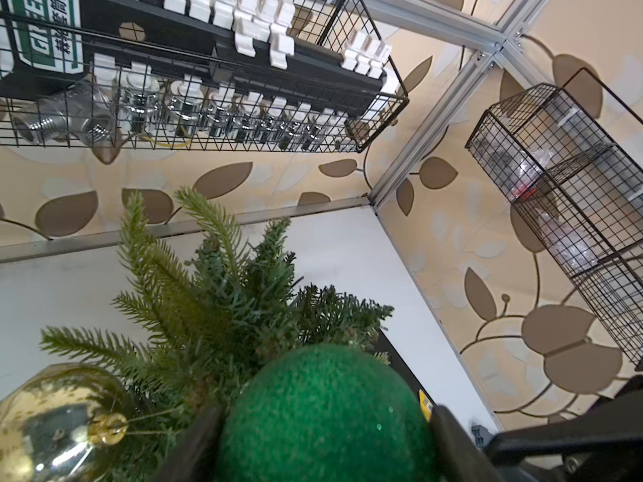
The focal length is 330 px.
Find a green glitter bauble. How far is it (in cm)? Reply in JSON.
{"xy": [326, 433], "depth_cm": 6.9}
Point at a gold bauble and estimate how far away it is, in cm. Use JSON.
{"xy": [42, 438], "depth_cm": 13.8}
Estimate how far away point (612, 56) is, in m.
0.487
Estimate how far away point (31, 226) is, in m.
0.470
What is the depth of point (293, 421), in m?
0.071
